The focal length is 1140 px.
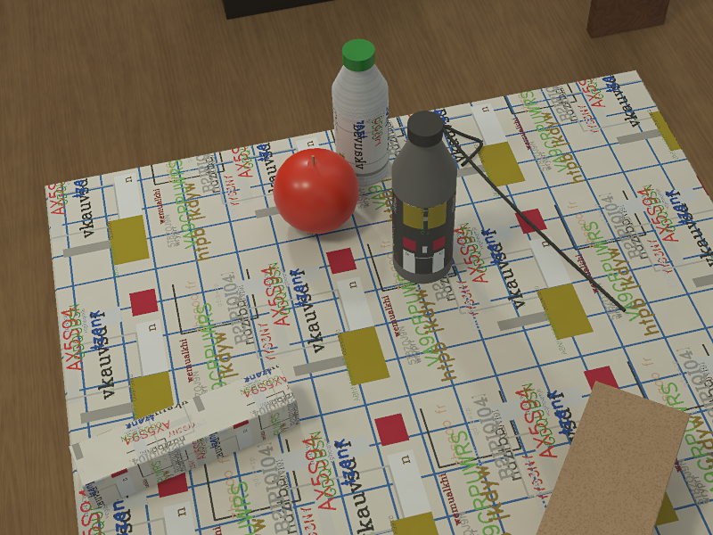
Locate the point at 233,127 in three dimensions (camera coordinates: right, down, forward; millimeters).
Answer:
(-265, -300, 2448)

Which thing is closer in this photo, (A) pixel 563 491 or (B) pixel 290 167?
(A) pixel 563 491

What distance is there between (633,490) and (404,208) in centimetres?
30.8

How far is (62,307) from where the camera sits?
1.068 m

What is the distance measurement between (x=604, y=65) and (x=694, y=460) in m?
1.715

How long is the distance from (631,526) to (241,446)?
1.075 feet

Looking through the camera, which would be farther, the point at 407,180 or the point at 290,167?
the point at 290,167

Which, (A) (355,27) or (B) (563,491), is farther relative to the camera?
(A) (355,27)

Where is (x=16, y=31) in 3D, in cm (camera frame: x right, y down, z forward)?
(-79.5, -55.1, 266.6)

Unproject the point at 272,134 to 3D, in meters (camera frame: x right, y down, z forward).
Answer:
(-0.180, -0.284, 2.433)

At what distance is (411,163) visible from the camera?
37.86 inches

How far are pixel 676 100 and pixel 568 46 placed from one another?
277 mm

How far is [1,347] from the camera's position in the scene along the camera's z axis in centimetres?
211.6

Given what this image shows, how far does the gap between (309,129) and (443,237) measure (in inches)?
56.99

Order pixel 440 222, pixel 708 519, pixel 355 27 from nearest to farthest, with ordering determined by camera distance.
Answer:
pixel 708 519 < pixel 440 222 < pixel 355 27

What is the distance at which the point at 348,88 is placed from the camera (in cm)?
105.7

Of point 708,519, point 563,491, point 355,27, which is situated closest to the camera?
point 563,491

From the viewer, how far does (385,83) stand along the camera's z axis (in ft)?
3.523

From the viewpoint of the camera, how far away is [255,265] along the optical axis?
3.581ft

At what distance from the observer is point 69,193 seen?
1.156m

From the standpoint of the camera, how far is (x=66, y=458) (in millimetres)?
1968

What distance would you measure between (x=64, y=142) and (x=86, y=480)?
5.386ft

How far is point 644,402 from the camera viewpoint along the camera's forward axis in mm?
904
